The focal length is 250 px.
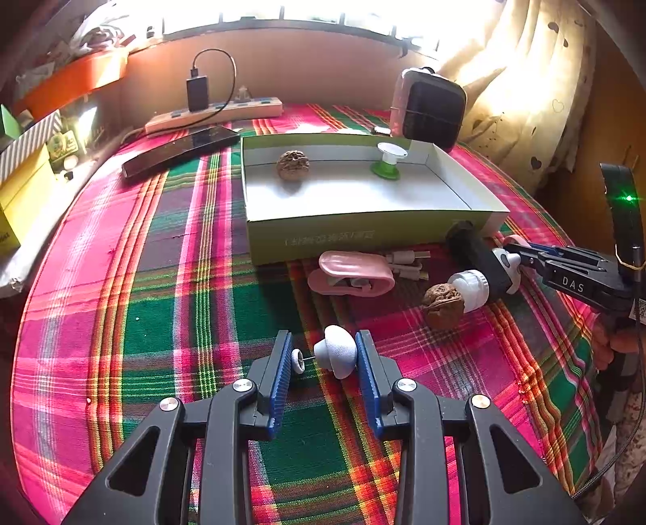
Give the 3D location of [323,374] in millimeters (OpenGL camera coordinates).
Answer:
(0, -51, -120)

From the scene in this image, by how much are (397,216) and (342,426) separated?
5.00 inches

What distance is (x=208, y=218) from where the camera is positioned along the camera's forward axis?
0.18 m

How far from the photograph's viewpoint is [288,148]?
23.4 centimetres

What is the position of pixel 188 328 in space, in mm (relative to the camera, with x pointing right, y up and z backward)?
(-77, -31, -125)

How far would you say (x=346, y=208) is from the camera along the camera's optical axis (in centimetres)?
20.6

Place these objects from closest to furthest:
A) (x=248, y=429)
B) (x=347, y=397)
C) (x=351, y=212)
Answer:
(x=248, y=429)
(x=347, y=397)
(x=351, y=212)

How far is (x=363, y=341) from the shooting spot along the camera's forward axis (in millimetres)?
107

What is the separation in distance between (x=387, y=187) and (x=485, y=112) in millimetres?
600

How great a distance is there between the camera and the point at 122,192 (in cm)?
20.0

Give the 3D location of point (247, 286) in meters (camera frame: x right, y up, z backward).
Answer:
(-0.046, -0.007, -0.148)

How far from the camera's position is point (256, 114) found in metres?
0.36

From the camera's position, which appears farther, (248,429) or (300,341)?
(300,341)

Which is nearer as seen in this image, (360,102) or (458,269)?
(458,269)

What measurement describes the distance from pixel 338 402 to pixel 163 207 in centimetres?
21.3

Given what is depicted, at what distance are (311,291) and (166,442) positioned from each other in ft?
0.39

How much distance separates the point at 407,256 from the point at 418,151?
0.20 metres

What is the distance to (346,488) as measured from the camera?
83mm

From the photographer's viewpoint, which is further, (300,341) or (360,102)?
(360,102)

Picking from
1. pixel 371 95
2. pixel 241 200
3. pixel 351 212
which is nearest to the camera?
pixel 351 212

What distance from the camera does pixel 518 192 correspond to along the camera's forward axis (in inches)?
13.24

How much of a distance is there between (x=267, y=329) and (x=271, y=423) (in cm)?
7.2

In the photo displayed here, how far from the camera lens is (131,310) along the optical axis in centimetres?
12.4
